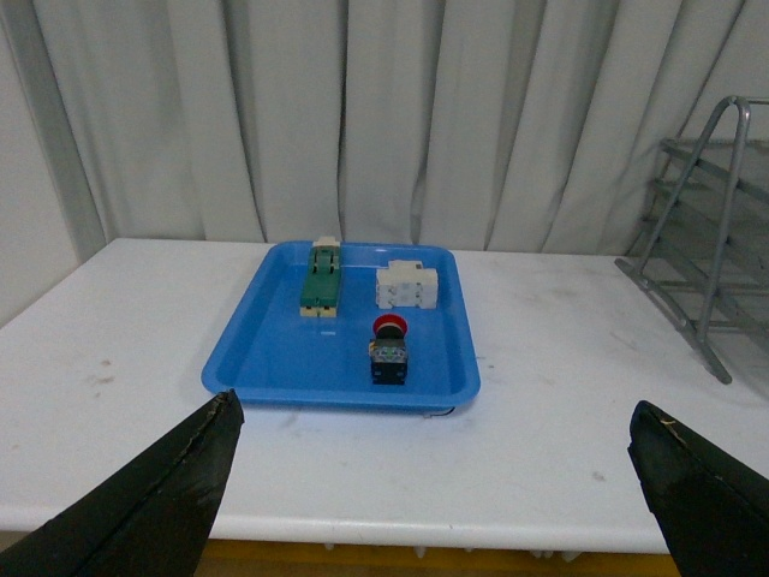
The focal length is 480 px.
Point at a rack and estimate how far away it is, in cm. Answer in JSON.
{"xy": [722, 222], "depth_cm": 49.9}
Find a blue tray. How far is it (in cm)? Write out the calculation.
Location: (281, 357)
Endpoints: (230, 319), (469, 331)
Span in pixels = √((469 − 230)² + (331 − 319)²) = 239 px
Real span ≈ 26.3 cm
Depth = focal length × real span ÷ span in pixels = 480 × 26.3 ÷ 239 = 52.8 cm
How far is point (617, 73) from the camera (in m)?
0.604
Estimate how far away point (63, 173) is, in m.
0.662
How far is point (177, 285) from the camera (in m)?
0.655
